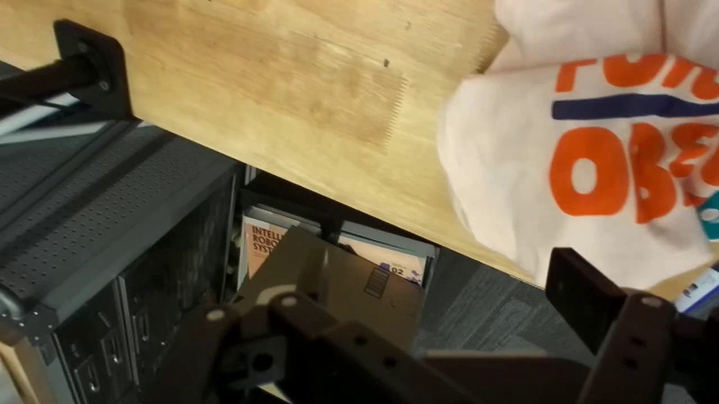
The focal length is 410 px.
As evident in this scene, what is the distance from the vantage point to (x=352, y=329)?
0.312ft

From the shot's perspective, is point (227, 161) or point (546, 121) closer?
point (546, 121)

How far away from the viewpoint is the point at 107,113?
44.9 centimetres

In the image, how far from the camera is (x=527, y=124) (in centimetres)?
26.6

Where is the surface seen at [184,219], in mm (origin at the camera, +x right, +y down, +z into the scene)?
(-539, 46, 1259)

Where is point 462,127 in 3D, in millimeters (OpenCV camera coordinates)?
(74, -56, 300)

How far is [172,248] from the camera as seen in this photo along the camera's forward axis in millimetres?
1251

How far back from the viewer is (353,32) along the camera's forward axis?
32.6 centimetres

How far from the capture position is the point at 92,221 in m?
1.061

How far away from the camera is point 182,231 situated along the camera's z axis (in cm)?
127.3

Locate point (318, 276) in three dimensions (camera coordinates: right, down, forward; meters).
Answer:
(-0.014, 0.023, 0.131)

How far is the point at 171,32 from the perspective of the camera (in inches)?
14.95

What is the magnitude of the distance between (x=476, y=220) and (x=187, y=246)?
1.218 metres

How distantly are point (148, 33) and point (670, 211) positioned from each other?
0.441 metres

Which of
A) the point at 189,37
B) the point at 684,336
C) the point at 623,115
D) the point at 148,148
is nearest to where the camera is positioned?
the point at 684,336

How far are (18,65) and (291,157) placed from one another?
34.0 centimetres

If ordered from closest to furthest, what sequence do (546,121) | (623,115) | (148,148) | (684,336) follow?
(684,336), (623,115), (546,121), (148,148)

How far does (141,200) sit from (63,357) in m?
0.433

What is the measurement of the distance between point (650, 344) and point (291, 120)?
34.6 centimetres

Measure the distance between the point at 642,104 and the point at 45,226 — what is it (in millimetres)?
1208

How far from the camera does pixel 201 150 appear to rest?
1.407m

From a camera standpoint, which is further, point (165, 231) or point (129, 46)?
point (165, 231)

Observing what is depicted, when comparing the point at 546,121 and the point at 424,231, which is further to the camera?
the point at 424,231
